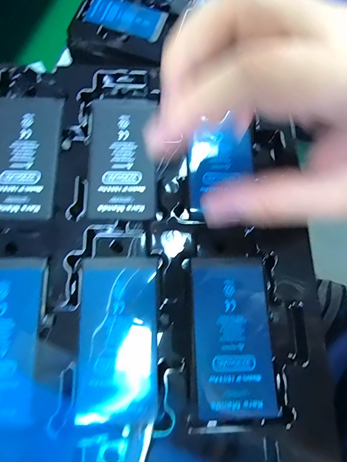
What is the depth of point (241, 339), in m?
0.158
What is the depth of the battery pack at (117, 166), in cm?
18.5
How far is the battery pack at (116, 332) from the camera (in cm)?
15.7
